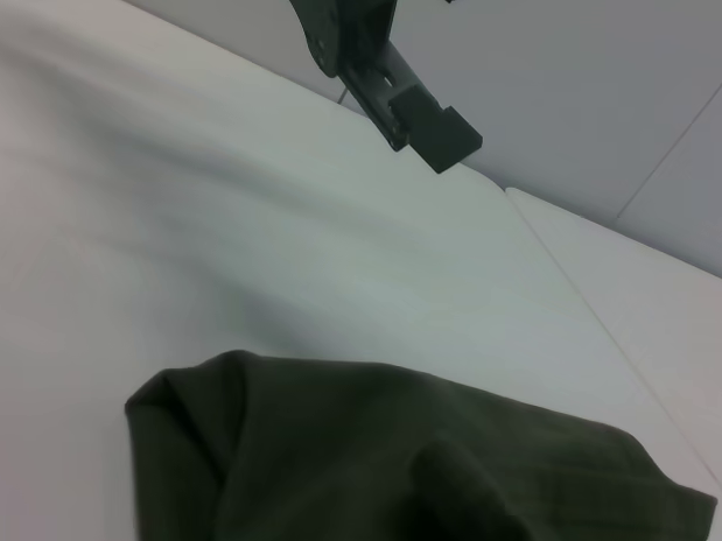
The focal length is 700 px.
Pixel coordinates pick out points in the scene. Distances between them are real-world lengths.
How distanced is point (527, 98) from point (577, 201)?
168mm

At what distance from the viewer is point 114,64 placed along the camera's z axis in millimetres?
532

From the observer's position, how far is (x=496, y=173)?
848 mm

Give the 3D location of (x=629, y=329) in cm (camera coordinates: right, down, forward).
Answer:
(24.0, 5.3, 63.7)

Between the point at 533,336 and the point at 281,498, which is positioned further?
the point at 533,336

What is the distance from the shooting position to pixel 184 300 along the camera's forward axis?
0.345 meters

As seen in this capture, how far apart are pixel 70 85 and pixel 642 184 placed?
2.289 feet

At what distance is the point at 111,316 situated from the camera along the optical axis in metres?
0.310

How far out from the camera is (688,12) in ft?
2.545

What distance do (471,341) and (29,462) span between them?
292 mm

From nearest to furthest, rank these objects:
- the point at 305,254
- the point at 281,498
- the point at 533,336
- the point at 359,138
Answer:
the point at 281,498
the point at 305,254
the point at 533,336
the point at 359,138

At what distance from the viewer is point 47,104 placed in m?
0.433

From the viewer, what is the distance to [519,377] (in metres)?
0.453

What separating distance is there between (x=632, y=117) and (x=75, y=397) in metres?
0.752

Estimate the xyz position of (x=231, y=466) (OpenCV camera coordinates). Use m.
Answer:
(-0.044, 0.067, 0.241)

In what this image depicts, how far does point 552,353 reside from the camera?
1.666 ft

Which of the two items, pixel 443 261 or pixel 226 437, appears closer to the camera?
pixel 226 437

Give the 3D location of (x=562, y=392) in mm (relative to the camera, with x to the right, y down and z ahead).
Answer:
(133, 80, 467)

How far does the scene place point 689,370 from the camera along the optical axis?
2.055 feet

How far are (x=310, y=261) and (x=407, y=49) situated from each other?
384 millimetres

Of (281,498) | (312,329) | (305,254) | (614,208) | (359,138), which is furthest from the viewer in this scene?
(614,208)

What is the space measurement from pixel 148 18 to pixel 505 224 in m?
0.392
